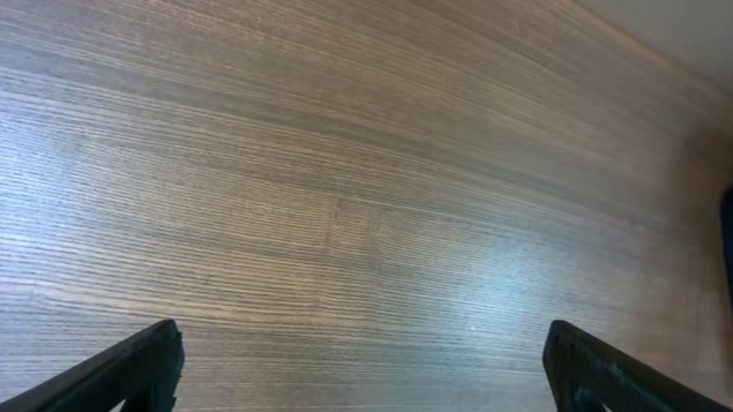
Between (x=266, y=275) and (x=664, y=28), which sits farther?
(x=664, y=28)

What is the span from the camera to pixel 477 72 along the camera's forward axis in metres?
0.351

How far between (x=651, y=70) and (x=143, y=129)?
1.842 feet

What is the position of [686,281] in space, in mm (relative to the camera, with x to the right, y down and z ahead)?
(387, 91, 448)

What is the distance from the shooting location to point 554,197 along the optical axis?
37.4 centimetres

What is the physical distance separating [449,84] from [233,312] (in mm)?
258

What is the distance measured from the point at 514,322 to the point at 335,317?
0.171 meters

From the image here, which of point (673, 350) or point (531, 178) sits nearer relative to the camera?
point (531, 178)

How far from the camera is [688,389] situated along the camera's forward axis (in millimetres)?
62

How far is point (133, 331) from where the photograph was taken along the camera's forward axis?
22.4 centimetres

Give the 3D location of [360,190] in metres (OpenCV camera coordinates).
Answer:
(-0.004, -0.012, 0.292)

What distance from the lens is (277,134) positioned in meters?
0.271

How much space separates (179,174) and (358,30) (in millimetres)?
180

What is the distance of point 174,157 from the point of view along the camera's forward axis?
0.797 ft

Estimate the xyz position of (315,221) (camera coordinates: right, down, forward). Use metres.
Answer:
(-0.037, 0.011, 0.275)

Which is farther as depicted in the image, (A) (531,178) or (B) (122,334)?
(A) (531,178)

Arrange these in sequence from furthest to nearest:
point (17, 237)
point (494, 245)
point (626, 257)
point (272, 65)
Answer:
point (626, 257)
point (494, 245)
point (272, 65)
point (17, 237)

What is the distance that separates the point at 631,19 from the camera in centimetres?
43.6

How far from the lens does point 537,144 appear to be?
37.2 centimetres

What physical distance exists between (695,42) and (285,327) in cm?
57.6

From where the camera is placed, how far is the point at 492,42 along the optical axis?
0.363 m

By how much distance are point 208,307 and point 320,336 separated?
7.9 cm

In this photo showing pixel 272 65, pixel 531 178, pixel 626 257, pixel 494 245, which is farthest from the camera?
pixel 626 257
